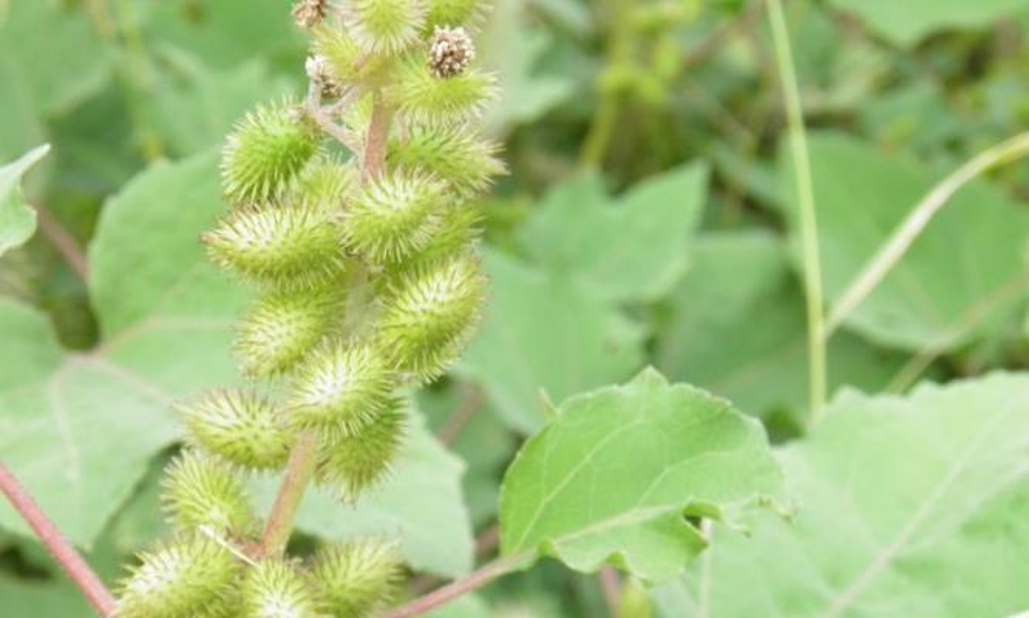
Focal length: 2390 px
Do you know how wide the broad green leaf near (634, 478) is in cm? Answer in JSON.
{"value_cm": 3.4}
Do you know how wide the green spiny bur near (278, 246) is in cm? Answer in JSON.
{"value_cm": 1.3}
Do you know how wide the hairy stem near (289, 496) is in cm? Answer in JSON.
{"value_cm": 0.4}
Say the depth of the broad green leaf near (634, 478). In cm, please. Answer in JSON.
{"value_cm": 40.7}
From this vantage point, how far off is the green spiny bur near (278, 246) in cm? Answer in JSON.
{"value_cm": 36.5}
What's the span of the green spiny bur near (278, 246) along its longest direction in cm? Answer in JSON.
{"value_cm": 2.1}
